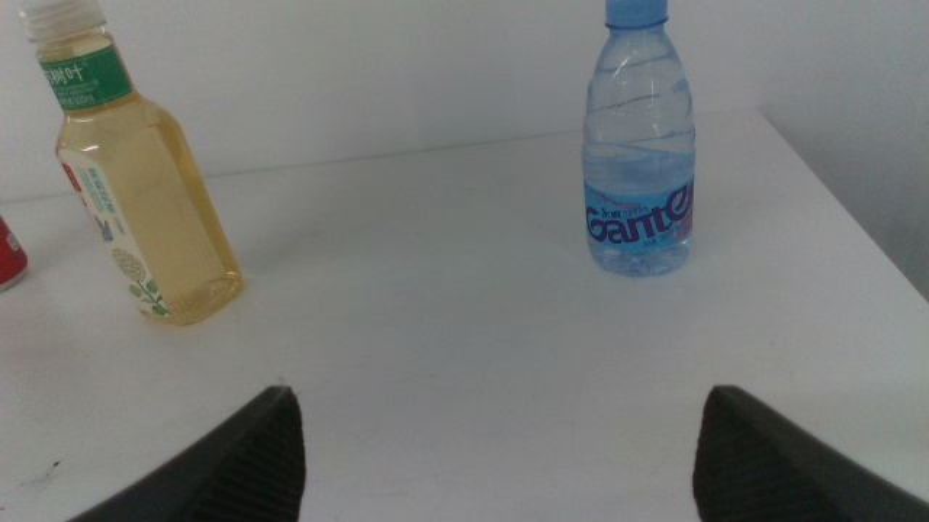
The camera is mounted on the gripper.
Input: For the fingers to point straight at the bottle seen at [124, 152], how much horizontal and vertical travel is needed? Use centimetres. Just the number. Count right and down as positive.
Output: [-20.0, -0.2]
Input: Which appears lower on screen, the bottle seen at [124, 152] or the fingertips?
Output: the fingertips
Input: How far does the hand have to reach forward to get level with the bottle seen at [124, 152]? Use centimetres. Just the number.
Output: 27.0
